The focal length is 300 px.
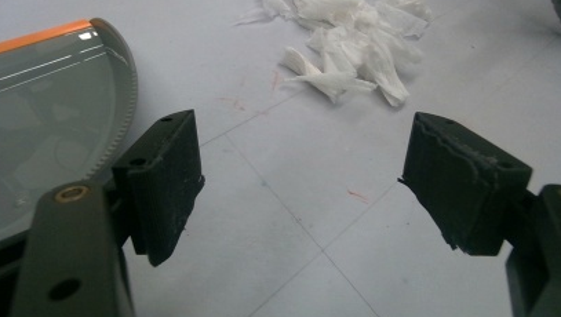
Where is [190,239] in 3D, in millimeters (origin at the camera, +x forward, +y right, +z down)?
(153, -46, 41)

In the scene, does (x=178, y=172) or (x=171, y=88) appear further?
(x=171, y=88)

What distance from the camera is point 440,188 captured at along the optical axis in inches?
3.50

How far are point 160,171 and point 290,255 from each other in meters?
0.100

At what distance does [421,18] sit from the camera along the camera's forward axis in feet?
0.910

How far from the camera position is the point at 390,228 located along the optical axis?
0.174m

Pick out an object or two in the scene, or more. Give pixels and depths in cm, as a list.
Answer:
- dustpan (48, 109): 17.7 cm
- scraps (352, 40): 21.6 cm

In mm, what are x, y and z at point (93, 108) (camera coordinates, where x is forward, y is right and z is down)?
(182, -114, -31)

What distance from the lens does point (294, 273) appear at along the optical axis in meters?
0.152

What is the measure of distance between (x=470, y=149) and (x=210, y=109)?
6.08 inches

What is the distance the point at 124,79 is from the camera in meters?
0.196

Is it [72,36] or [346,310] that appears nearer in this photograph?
[346,310]

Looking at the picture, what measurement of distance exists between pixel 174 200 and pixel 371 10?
0.245 m

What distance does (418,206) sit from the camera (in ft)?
0.604

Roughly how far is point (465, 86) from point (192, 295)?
0.261 meters

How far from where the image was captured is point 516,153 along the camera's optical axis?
220 mm

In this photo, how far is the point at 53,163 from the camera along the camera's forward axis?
161 millimetres
